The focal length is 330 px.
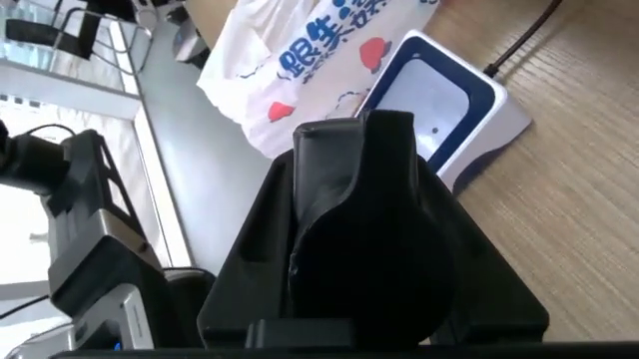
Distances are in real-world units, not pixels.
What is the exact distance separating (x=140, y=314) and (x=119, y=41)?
12.383ft

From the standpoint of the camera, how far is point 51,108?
257.9cm

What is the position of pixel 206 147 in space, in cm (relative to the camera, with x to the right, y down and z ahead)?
(-70.7, -18.9, 201.6)

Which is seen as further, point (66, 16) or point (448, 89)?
point (66, 16)

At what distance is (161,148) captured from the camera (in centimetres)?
245.8

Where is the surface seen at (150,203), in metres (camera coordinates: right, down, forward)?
(-1.225, 0.195, 2.323)

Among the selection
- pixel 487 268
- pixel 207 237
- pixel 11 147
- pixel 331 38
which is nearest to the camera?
pixel 487 268

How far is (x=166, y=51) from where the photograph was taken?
267.6 cm

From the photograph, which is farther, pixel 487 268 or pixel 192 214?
pixel 192 214

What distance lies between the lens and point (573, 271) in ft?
0.662

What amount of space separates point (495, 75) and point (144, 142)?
2.839 meters

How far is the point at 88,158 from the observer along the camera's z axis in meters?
0.498

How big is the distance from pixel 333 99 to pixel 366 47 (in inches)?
2.25

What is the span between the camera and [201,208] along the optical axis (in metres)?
1.947

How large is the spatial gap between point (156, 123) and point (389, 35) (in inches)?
107.33

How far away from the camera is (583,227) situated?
0.661ft

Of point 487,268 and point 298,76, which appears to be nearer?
point 487,268

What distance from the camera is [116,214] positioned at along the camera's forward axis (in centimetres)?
44.6

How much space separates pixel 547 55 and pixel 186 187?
215.7 centimetres

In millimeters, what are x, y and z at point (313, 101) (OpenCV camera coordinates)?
(-6, -71, 301)

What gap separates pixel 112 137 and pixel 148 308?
2993mm

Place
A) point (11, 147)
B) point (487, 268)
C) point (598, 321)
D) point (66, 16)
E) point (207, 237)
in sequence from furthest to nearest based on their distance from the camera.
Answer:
1. point (66, 16)
2. point (207, 237)
3. point (11, 147)
4. point (598, 321)
5. point (487, 268)

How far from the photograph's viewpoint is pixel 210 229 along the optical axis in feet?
6.100
